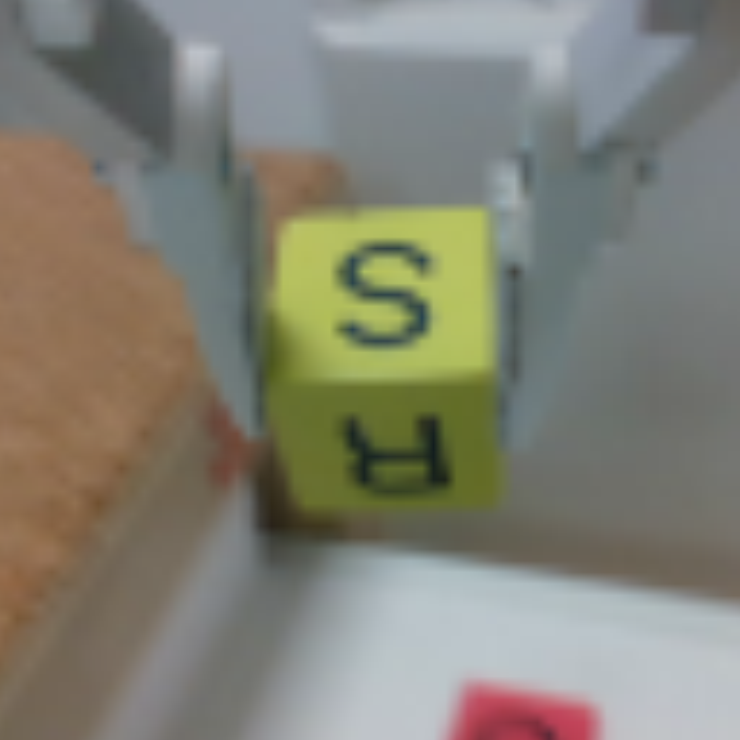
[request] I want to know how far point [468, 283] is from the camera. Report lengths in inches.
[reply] 8.4in
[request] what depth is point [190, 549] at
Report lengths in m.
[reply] 0.274m
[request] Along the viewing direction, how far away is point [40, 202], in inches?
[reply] 14.6in
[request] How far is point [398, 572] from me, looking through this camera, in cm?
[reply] 38.5cm
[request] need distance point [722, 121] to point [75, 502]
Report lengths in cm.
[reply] 19.0cm
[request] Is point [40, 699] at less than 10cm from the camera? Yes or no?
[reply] no
